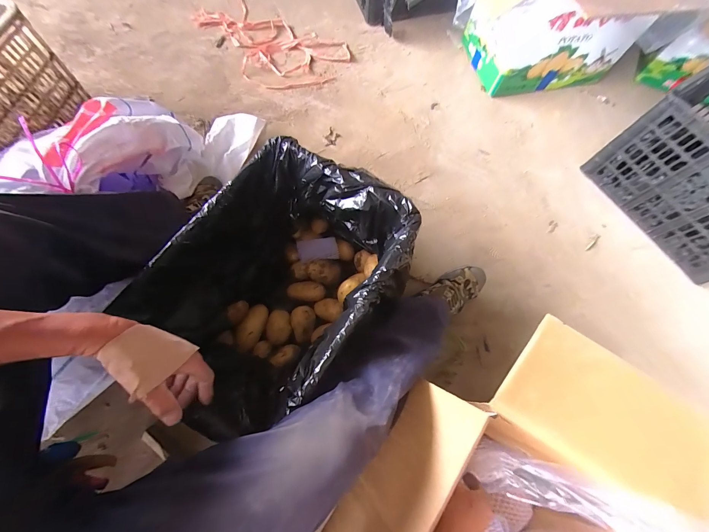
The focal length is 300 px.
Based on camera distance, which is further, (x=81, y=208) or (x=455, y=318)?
(x=455, y=318)

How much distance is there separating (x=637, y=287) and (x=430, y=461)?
0.793 metres

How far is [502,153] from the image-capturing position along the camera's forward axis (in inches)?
36.49

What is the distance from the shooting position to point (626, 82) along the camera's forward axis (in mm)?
1028

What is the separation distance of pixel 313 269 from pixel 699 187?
0.931 meters

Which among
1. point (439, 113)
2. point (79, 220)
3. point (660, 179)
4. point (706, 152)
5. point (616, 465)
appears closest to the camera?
point (616, 465)

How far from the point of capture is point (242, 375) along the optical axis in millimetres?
557

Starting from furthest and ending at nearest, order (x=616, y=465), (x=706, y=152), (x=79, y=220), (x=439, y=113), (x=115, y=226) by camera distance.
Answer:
1. (x=439, y=113)
2. (x=706, y=152)
3. (x=115, y=226)
4. (x=79, y=220)
5. (x=616, y=465)

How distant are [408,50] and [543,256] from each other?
81.7 cm

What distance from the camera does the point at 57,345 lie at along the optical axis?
30.3cm

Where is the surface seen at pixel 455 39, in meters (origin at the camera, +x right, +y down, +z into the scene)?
(0.347, -0.779, 1.049)

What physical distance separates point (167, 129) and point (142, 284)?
39.2 centimetres

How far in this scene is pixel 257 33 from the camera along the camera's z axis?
107.3cm

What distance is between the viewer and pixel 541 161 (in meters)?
0.934

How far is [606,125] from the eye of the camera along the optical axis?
0.966 meters

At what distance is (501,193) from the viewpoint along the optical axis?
885mm

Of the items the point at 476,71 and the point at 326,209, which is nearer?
the point at 326,209

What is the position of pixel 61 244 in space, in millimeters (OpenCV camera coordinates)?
(-410, -30, 426)

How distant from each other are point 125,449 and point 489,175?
1.134 meters

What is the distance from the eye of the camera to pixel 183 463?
36.4cm

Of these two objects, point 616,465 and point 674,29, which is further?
point 674,29

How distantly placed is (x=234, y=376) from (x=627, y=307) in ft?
3.150

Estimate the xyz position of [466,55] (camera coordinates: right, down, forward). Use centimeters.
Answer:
(37.8, -71.1, 102.8)
